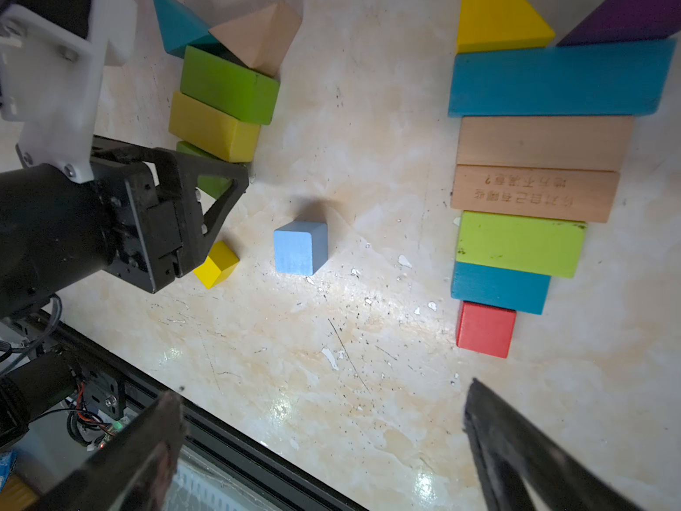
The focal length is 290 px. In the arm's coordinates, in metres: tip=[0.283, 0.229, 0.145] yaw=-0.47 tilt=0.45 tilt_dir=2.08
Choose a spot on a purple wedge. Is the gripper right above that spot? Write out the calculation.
Purple wedge: at (636, 13)
Where the gripper would land: (395, 275)
Gap right in the picture ≈ 0.098 m
Gap up in the picture ≈ 0.129 m
Picture right, in the arm's axes = (cos(yaw), sin(yaw)) = (cos(-0.47), sin(-0.47)) = (0.892, -0.453)
Picture up, in the arm's axes = (-sin(yaw), cos(yaw)) = (0.453, 0.892)
Move = gap right * picture right + gap up * picture up = 0.098 * (0.892, -0.453) + 0.129 * (0.453, 0.892) = (0.146, 0.071) m
Target = tip + move = (0.283, 0.229) + (0.146, 0.071) = (0.429, 0.300) m
Length of the move = sqrt(0.146^2 + 0.071^2) = 0.162 m
Lined up (within 0.02 m)? 0.162 >= 0.02, so no
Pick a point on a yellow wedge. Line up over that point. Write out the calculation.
Yellow wedge: at (501, 19)
Where the gripper would land: (395, 275)
Gap right in the picture ≈ 0.048 m
Gap up in the picture ≈ 0.134 m
Picture right, in the arm's axes = (cos(yaw), sin(yaw)) = (cos(-0.47), sin(-0.47)) = (0.892, -0.453)
Picture up, in the arm's axes = (-sin(yaw), cos(yaw)) = (0.453, 0.892)
Move = gap right * picture right + gap up * picture up = 0.048 * (0.892, -0.453) + 0.134 * (0.453, 0.892) = (0.104, 0.098) m
Target = tip + move = (0.283, 0.229) + (0.104, 0.098) = (0.387, 0.327) m
Length of the move = sqrt(0.104^2 + 0.098^2) = 0.143 m
Lined up to begin with (within 0.02 m)? 0.143 >= 0.02, so no
